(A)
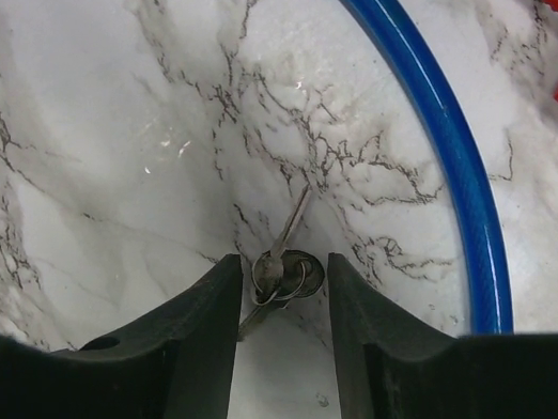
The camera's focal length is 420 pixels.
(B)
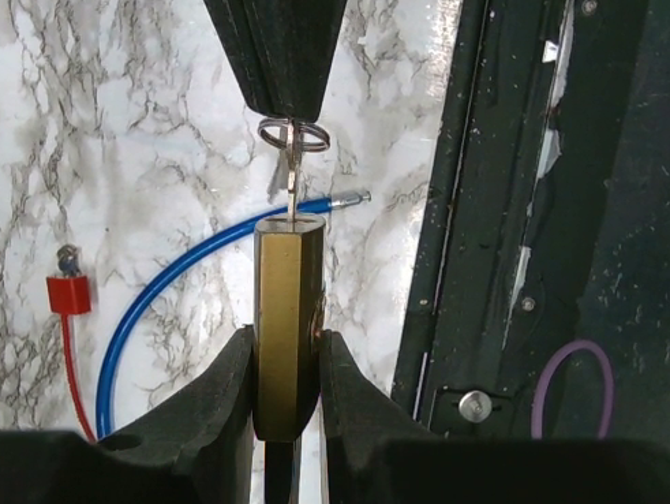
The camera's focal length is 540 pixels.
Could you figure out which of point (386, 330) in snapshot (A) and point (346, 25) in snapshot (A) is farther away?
Point (346, 25) in snapshot (A).
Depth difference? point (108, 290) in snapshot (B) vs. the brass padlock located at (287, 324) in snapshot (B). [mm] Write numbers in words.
Three hundred thirty-six millimetres.
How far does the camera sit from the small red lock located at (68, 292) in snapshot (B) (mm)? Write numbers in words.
Four hundred seventeen millimetres.
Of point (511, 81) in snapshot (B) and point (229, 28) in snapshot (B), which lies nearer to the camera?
Point (229, 28) in snapshot (B).
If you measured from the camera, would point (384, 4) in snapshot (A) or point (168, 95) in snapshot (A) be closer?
Point (384, 4) in snapshot (A).
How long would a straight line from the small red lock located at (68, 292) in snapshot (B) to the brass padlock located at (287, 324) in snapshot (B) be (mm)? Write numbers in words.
Three hundred seventy millimetres.
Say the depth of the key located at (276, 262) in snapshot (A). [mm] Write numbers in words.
One hundred fifty-four millimetres.
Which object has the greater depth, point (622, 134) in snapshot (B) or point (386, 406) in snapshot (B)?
Point (622, 134) in snapshot (B).
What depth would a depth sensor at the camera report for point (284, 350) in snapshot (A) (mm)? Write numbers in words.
One hundred fifty-seven millimetres.
